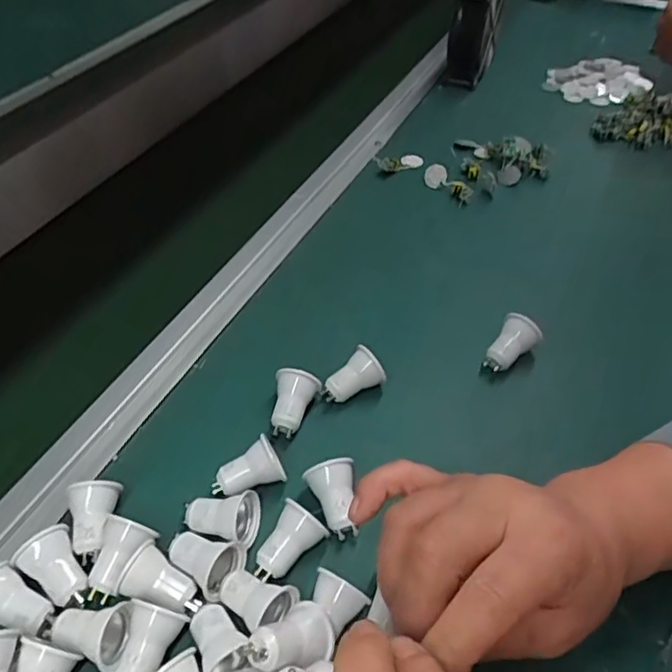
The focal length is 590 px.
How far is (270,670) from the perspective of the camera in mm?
289

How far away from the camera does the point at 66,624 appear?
321 millimetres

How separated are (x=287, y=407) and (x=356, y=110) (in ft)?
2.309

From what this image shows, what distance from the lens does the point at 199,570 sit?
1.117ft

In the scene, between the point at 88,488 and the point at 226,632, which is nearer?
the point at 226,632

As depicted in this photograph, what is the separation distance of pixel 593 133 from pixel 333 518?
22.57 inches

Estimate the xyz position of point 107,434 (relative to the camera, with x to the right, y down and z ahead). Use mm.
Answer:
(-164, 71, 422)

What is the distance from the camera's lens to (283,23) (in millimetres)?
896

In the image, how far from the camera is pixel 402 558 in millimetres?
250

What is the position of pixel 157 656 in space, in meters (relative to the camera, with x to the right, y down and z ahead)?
(-0.093, 0.167, 0.306)

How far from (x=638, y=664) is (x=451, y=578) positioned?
0.556ft

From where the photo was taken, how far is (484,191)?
62.5 centimetres

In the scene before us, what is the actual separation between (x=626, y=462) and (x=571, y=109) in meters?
0.584

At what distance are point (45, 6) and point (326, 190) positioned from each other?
931 mm

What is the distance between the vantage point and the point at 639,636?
0.330 metres

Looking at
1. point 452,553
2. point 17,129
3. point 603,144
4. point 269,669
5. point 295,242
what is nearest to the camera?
point 452,553

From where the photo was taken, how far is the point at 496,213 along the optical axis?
2.032 feet

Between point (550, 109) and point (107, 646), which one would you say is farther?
point (550, 109)

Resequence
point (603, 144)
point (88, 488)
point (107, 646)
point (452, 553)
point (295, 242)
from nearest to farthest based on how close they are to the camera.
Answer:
point (452, 553), point (107, 646), point (88, 488), point (295, 242), point (603, 144)

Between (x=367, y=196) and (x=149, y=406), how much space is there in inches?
13.24

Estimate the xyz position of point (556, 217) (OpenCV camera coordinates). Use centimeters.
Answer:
(23.2, -12.5, 62.0)

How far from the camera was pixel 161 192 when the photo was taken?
849mm
